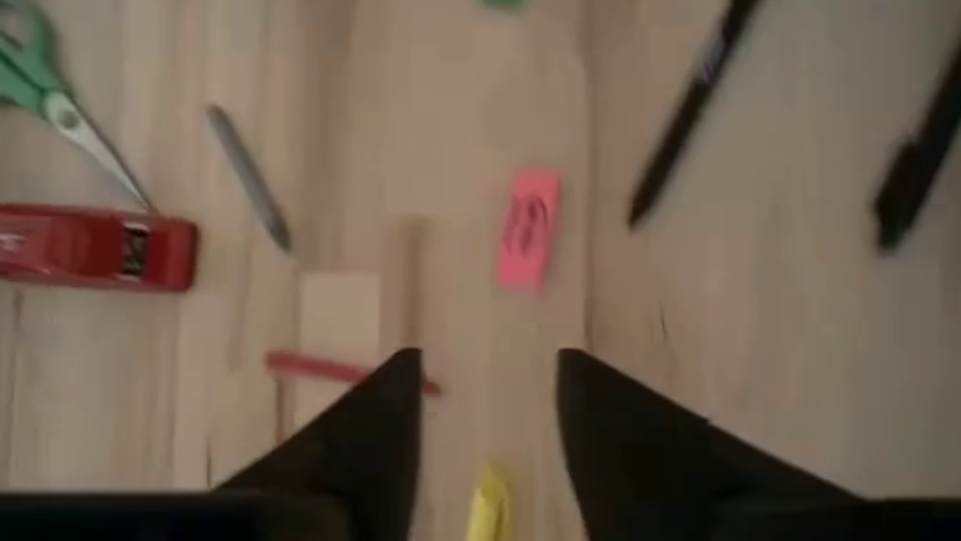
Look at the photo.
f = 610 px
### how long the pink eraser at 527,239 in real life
52 mm

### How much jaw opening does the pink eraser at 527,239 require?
21 mm

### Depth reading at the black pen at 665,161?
250 mm

